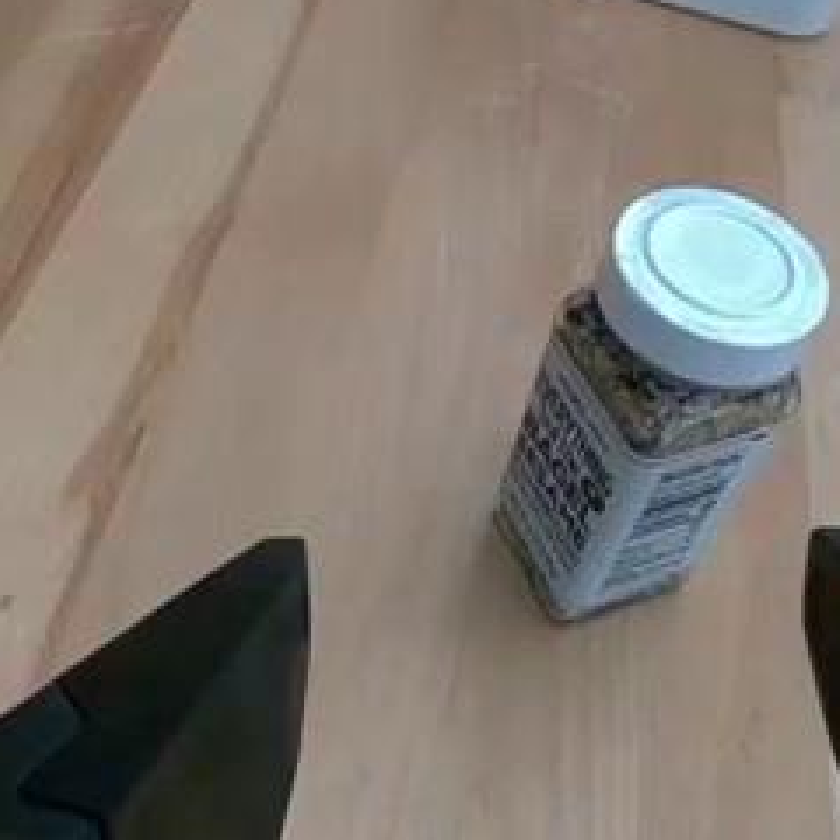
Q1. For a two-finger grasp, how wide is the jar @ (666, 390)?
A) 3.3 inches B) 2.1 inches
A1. B

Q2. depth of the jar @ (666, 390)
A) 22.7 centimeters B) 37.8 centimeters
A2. A

